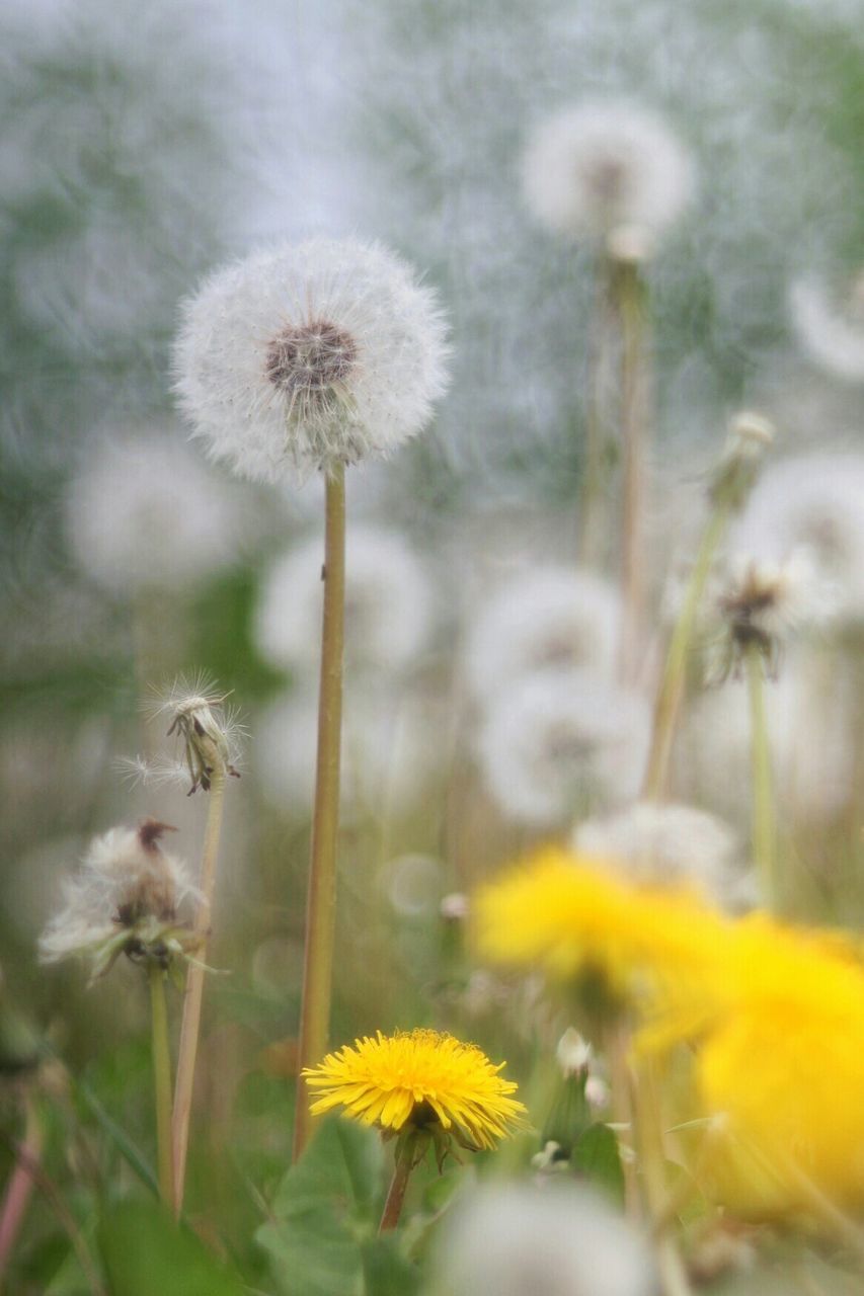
How far off is the tall slender stalk at (324, 811) from whoever took this picture?
12.1 inches.
Which sits further from the lens, pixel (290, 296) or pixel (841, 1015)?
Pixel (290, 296).
Report the point-to-point distance between the tall slender stalk at (324, 811) and pixel (591, 977).
3.6 inches.
